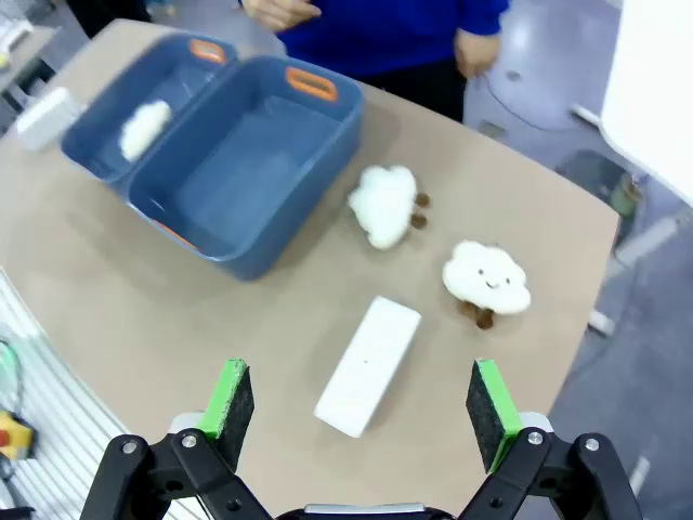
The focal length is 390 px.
Prompt: I'd like to know which is nearer the camera: point [685, 247] or point [161, 345].
Response: Point [161, 345].

Prompt: Need depth of point [300, 296] from the camera.
Response: 46 centimetres.

Prompt: How far does the camera sit from point [661, 174]?
Response: 50 centimetres.

Prompt: Which is the more faraway one, point [586, 124] or point [221, 338]?
Response: Point [586, 124].

Prompt: What's the 3D distance point [161, 345] to point [586, 124]?
Response: 188 centimetres.

Prompt: What's the z-distance of point [561, 245] from the camera?
Response: 46 centimetres.

